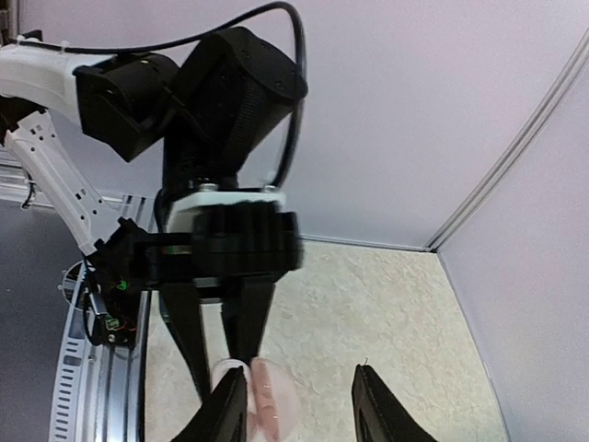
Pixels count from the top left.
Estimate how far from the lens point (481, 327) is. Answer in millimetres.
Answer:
649 millimetres
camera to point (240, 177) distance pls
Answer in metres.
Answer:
0.600 metres
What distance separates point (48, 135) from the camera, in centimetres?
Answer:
29.6 centimetres
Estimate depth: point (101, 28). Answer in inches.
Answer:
13.7 inches
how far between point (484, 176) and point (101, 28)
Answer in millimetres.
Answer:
853 millimetres
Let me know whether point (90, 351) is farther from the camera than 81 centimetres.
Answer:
no
